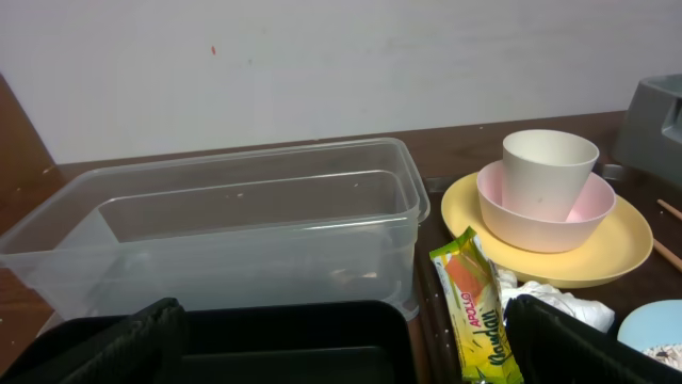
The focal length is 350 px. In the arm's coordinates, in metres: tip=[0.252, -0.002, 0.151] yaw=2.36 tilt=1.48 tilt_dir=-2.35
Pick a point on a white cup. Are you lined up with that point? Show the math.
White cup: at (549, 165)
Going straight down, the gripper lands: below the picture
Offset right in the picture ≈ 0.165 m
Offset up in the picture ≈ 0.189 m
Picture right, in the arm's axes = (cos(yaw), sin(yaw)) = (cos(2.36), sin(2.36)) = (-0.710, 0.704)
Picture up, in the arm's axes = (-sin(yaw), cos(yaw)) = (-0.704, -0.710)
Move = offset right × picture right + offset up × picture up = 0.165 × (-0.710, 0.704) + 0.189 × (-0.704, -0.710) = (-0.250, -0.018) m
Goal = tip + move = (0.252, -0.002) + (-0.250, -0.018) = (0.002, -0.020) m
Length of the move = √((-0.250)² + (-0.018)²) = 0.251 m
Lined up (within 0.02 m)? 0.251 ≥ 0.02, so no
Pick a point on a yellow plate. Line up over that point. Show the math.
Yellow plate: at (617, 251)
Going straight down, the gripper lands: below the picture
Offset right in the picture ≈ 0.231 m
Offset up in the picture ≈ 0.167 m
Picture right, in the arm's axes = (cos(yaw), sin(yaw)) = (cos(2.36), sin(2.36)) = (-0.710, 0.704)
Picture up, in the arm's axes = (-sin(yaw), cos(yaw)) = (-0.704, -0.710)
Move = offset right × picture right + offset up × picture up = 0.231 × (-0.710, 0.704) + 0.167 × (-0.704, -0.710) = (-0.282, 0.044) m
Goal = tip + move = (0.252, -0.002) + (-0.282, 0.044) = (-0.030, 0.042) m
Length of the move = √((-0.282)² + 0.044²) = 0.285 m
Already lined up (within 0.02 m)? 0.285 ≥ 0.02, so no
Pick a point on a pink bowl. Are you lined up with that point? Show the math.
Pink bowl: at (533, 223)
Going straight down, the gripper lands: below the picture
Offset right in the picture ≈ 0.152 m
Offset up in the picture ≈ 0.171 m
Picture right, in the arm's axes = (cos(yaw), sin(yaw)) = (cos(2.36), sin(2.36)) = (-0.710, 0.704)
Picture up, in the arm's axes = (-sin(yaw), cos(yaw)) = (-0.704, -0.710)
Move = offset right × picture right + offset up × picture up = 0.152 × (-0.710, 0.704) + 0.171 × (-0.704, -0.710) = (-0.228, -0.014) m
Goal = tip + move = (0.252, -0.002) + (-0.228, -0.014) = (0.024, -0.016) m
Length of the move = √((-0.228)² + (-0.014)²) = 0.228 m
Lined up (within 0.02 m)? 0.228 ≥ 0.02, so no
